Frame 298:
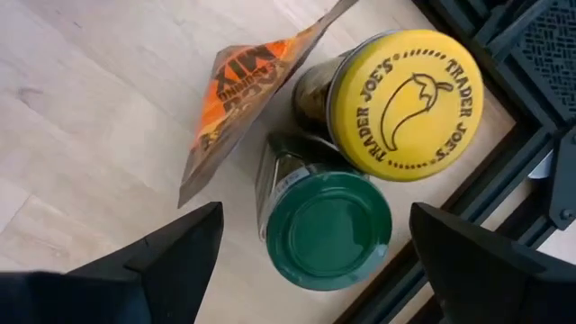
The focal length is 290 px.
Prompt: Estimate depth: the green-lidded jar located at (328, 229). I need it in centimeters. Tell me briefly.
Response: That's 9.5 centimeters.

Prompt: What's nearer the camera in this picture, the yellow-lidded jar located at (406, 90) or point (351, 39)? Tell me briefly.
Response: The nearer one is the yellow-lidded jar located at (406, 90).

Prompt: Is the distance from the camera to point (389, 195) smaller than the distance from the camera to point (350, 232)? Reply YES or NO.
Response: NO

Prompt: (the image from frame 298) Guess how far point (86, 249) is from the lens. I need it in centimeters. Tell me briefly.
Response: 19.6 centimeters or so.

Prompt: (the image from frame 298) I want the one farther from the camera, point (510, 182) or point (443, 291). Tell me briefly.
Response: The farther one is point (510, 182).

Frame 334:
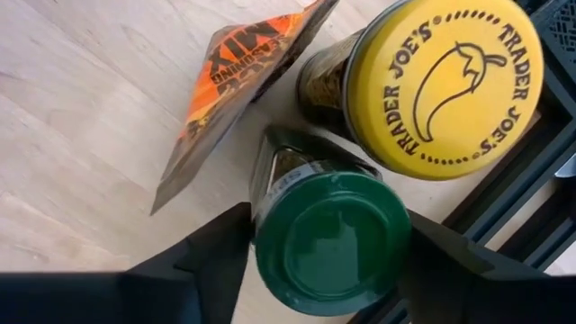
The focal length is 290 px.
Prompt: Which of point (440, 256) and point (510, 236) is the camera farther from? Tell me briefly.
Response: Point (510, 236), I'd say.

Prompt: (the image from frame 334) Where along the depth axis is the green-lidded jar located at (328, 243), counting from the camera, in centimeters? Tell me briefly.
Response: Roughly 7.7 centimeters from the viewpoint.

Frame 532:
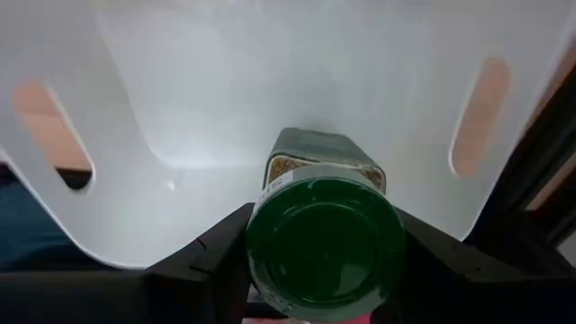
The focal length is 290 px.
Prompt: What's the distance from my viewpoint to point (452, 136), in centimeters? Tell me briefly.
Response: Looks like 19.6 centimeters.

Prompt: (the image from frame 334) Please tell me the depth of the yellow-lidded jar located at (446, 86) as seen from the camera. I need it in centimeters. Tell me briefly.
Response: Somewhere near 7.1 centimeters.

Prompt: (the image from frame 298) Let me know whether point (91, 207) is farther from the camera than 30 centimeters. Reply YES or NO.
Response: NO

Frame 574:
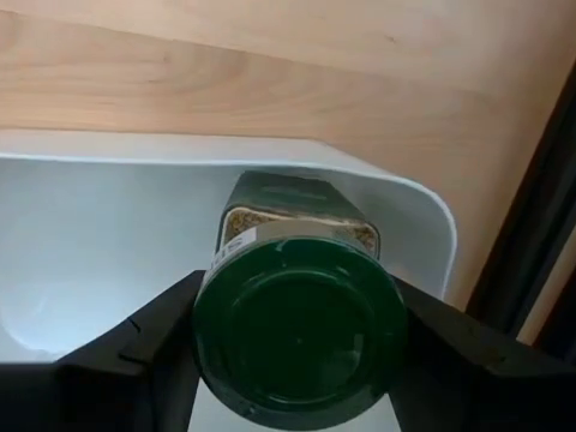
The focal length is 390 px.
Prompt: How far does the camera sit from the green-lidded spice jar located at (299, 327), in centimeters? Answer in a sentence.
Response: The camera is 7.7 centimeters from the green-lidded spice jar located at (299, 327).

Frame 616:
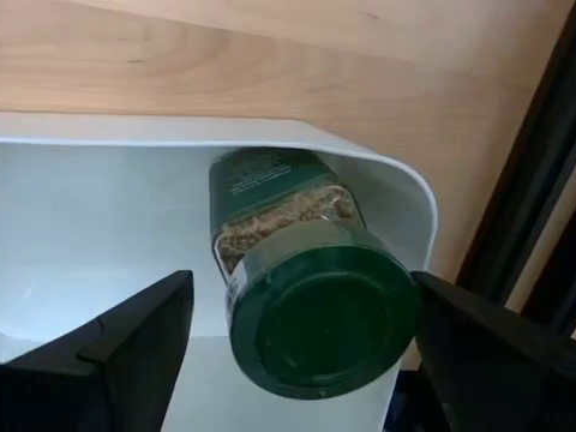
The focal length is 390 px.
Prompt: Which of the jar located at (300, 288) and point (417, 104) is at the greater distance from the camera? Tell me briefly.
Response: The farther one is point (417, 104).

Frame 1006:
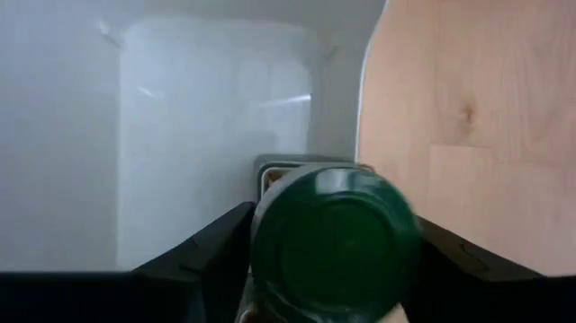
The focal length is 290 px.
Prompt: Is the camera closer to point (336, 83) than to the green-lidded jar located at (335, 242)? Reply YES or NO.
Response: NO

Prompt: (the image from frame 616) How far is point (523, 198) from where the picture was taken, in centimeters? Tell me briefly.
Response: Estimated at 19.5 centimeters.

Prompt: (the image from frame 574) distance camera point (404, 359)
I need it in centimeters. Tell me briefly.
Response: Maybe 8.3 centimeters.

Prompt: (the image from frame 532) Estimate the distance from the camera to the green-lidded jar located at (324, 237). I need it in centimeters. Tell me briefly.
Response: Looks like 7.4 centimeters.

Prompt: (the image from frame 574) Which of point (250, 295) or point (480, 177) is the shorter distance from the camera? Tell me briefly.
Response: Point (250, 295) is in front.

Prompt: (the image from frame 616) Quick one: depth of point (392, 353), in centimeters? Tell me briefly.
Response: I'd estimate 9.8 centimeters.

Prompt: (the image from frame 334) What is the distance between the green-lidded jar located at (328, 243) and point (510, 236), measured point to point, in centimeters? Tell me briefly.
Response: It comes to 20.8 centimeters.

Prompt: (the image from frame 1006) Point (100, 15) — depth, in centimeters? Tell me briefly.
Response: Point (100, 15) sits about 15.6 centimeters away.

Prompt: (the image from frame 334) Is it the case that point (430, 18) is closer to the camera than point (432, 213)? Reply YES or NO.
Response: YES

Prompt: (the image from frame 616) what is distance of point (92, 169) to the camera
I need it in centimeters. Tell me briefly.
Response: The camera is 17.2 centimeters from point (92, 169).

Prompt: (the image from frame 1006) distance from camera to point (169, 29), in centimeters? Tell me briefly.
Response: The depth is 16.3 centimeters.

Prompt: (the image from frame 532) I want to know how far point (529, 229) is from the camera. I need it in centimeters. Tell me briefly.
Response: It's roughly 21.8 centimeters from the lens.

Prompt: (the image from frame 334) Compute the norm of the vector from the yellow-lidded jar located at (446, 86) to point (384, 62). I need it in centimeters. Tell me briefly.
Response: 1.7 centimeters

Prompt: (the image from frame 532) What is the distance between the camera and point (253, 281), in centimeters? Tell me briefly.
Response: About 7.9 centimeters.

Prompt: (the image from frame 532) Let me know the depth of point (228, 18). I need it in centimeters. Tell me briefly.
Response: Its depth is about 15.5 centimeters.

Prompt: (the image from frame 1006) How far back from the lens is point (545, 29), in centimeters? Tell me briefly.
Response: 19.0 centimeters from the camera.

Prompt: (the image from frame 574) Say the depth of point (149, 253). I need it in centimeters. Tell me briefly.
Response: Approximately 19.2 centimeters.

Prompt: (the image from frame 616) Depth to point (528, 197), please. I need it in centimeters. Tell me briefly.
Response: It's roughly 19.4 centimeters from the lens.

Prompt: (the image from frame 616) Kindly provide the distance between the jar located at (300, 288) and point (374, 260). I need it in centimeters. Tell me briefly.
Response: My estimate is 1.8 centimeters.

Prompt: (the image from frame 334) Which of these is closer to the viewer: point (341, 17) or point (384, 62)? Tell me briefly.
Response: point (384, 62)

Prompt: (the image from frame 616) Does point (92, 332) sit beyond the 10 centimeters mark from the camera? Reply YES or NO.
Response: NO

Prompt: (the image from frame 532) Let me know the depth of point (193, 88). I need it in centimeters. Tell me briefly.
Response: I'd say 17.8 centimeters.

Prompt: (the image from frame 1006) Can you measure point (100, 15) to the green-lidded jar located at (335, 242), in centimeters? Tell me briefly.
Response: My estimate is 17.2 centimeters.

